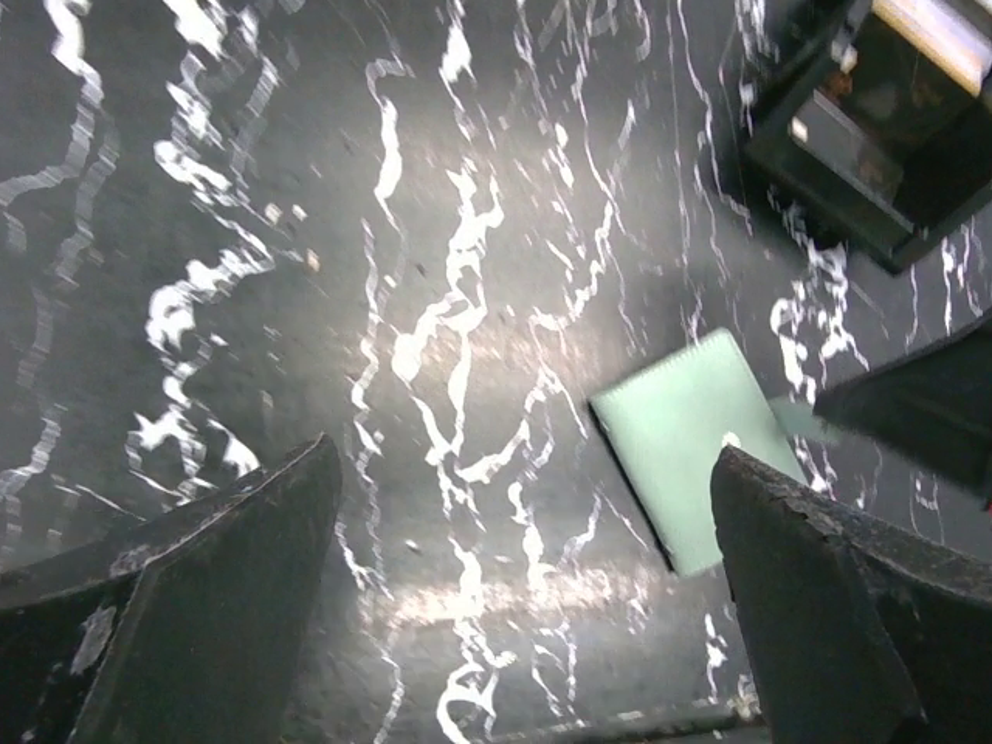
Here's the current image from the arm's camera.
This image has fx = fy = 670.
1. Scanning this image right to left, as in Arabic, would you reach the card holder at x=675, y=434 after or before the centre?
Before.
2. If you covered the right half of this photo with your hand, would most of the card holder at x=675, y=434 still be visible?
No.
